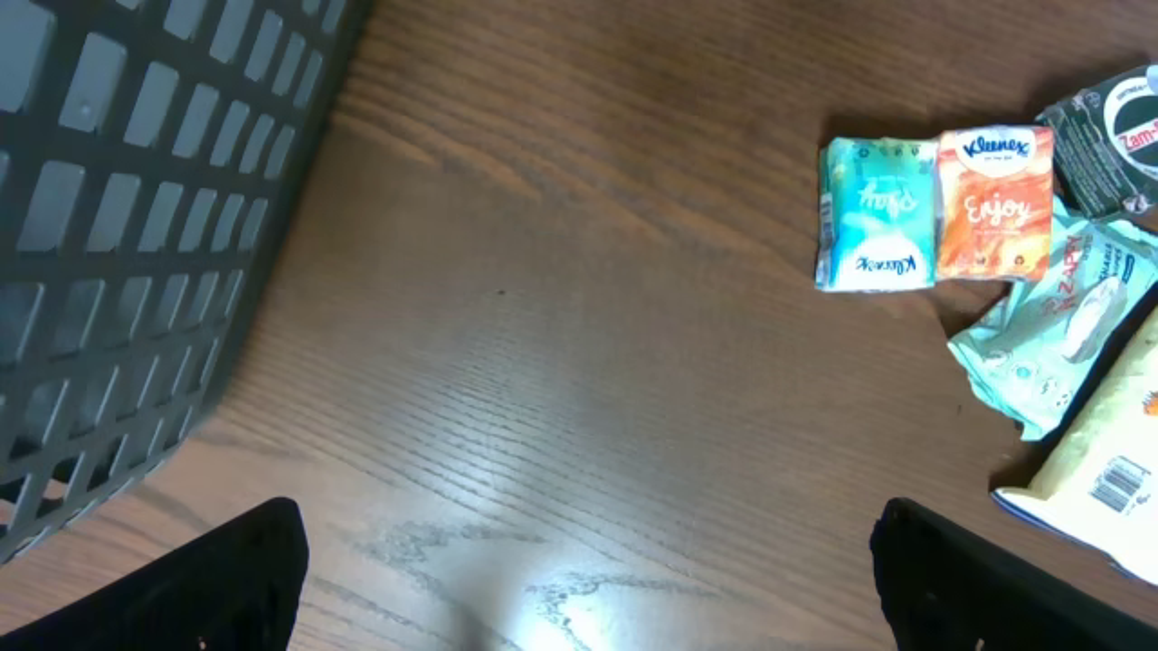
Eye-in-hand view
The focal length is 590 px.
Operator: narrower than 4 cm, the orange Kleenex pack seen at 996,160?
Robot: No.
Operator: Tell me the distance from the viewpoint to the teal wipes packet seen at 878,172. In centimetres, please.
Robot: 28.2 cm.
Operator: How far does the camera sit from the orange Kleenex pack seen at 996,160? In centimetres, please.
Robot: 28.0 cm.
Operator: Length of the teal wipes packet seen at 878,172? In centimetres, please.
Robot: 7.3 cm.
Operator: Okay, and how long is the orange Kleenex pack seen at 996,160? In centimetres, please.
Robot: 7.3 cm.
